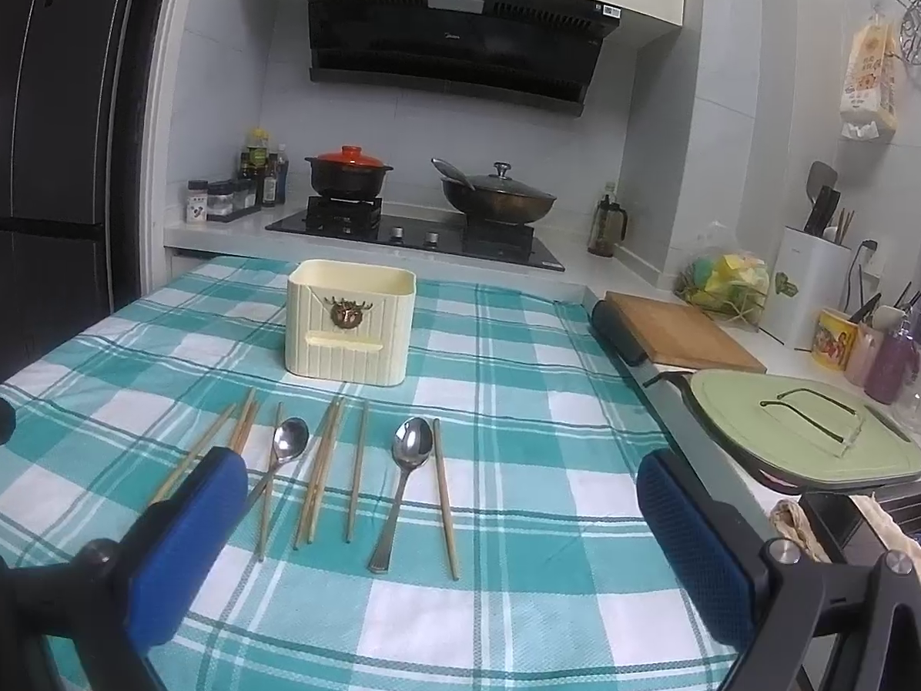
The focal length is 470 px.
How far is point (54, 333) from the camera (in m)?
1.064
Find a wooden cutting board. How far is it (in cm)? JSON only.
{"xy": [677, 334], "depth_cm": 72.0}
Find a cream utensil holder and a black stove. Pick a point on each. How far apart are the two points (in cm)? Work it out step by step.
Cream utensil holder: at (347, 313), depth ≈ 56.5 cm
Black stove: at (334, 219), depth ≈ 125.9 cm
Difference across the image ≈ 30.6 cm
Depth difference = 125.9 − 56.5 = 69.4 cm
Distance = √(difference across the image² + depth difference²) = √(30.6² + 69.4²) = 75.8 cm
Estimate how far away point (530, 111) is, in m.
1.454
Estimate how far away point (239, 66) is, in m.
1.217
